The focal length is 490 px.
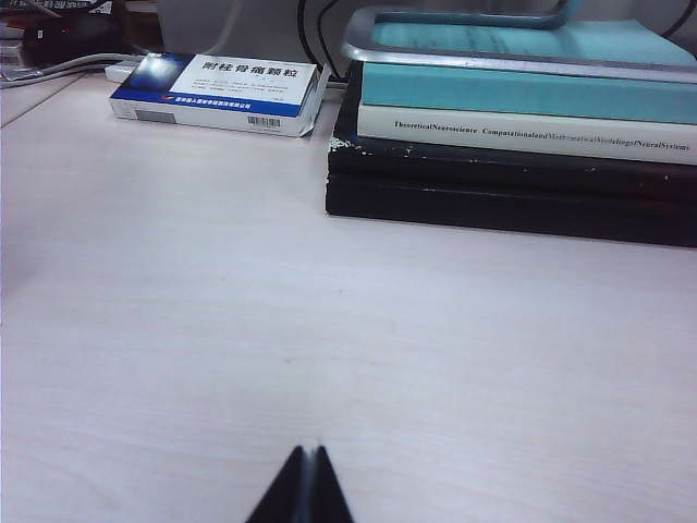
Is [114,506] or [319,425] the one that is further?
[319,425]

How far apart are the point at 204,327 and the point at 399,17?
0.329 metres

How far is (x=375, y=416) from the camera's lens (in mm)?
234

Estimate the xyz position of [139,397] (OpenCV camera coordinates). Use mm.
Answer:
(-102, 65, 237)

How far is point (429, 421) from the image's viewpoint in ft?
0.766

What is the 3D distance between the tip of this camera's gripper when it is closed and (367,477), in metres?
0.128

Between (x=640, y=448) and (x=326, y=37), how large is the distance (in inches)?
19.14

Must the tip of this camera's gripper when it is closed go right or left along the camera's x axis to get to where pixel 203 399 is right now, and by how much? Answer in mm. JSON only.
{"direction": "left", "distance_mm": 64}

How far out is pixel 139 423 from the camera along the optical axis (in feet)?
0.743

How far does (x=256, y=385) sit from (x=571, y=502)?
0.488 feet

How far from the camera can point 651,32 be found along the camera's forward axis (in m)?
0.438

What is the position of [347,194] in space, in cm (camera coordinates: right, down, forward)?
(-0.5, -4.8, 36.0)

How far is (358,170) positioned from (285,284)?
0.105 m

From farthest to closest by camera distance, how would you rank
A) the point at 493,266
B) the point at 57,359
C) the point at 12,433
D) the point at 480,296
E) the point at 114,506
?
the point at 493,266, the point at 480,296, the point at 57,359, the point at 12,433, the point at 114,506

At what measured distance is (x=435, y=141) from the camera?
1.178 ft

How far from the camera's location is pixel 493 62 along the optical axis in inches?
13.47

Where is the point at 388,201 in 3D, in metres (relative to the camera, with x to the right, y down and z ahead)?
(0.024, -0.043, 0.360)

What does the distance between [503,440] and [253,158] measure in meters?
0.313

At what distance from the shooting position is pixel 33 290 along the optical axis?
0.958 ft

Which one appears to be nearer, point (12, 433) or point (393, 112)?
point (12, 433)

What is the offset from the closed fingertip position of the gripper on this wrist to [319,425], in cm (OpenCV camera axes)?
(-0.7, 3.9, 13.4)

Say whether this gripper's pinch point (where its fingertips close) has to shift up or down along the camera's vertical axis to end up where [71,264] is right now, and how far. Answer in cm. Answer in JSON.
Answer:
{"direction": "up", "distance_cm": 3.4}

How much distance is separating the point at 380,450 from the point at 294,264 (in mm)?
140

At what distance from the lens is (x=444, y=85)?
346 mm

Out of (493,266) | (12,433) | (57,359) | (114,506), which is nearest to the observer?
(114,506)

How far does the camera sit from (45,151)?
42.9 cm
